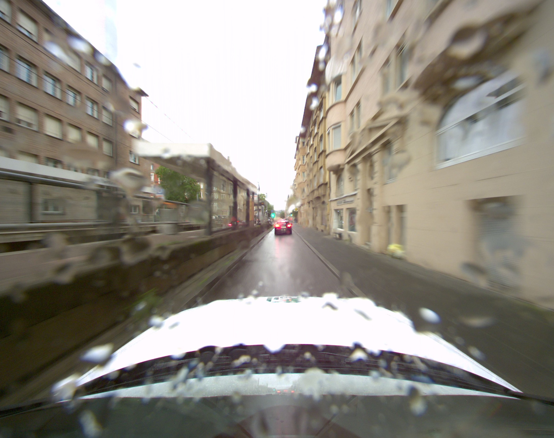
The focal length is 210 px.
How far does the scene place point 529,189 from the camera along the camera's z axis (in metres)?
3.56

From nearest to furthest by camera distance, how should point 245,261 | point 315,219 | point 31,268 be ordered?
point 31,268, point 245,261, point 315,219

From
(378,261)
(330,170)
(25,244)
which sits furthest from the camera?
(330,170)

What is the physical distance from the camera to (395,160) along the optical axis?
8.02 meters

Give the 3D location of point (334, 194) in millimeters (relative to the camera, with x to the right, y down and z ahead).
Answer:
(4376, -1898, 16853)

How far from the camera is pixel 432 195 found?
5.86 meters

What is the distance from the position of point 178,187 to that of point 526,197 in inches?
2051

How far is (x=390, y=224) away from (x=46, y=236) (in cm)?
1448

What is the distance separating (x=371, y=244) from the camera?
9432 mm

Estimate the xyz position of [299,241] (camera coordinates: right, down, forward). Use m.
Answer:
(1.27, 1.60, 13.91)

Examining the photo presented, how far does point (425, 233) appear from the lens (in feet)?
20.2

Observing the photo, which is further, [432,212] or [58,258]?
[432,212]

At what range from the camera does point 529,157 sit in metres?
3.54

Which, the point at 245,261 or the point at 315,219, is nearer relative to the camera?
the point at 245,261

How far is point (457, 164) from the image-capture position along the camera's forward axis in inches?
197

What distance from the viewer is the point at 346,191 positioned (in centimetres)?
1380

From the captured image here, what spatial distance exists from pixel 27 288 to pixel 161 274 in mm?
2030

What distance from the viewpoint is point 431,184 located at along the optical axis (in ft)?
19.2

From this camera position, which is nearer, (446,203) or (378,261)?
(446,203)

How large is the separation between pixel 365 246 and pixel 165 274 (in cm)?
911

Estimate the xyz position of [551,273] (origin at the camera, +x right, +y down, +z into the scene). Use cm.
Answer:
(425, 86, 326)

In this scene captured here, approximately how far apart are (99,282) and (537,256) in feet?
21.0

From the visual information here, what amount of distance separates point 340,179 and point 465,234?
1136 centimetres
